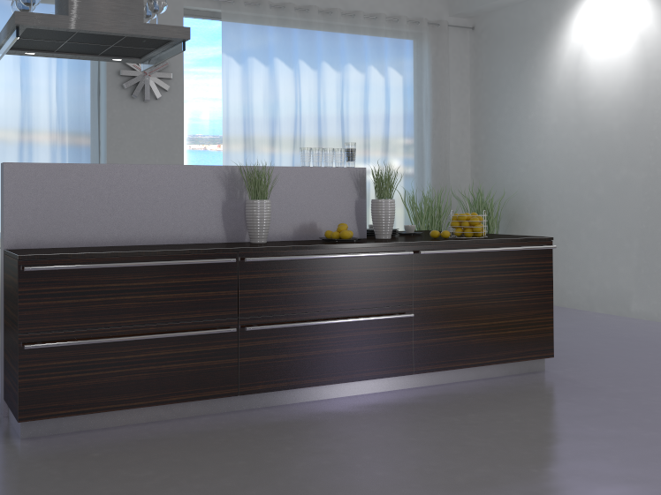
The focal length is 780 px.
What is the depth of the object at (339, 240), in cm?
460.5
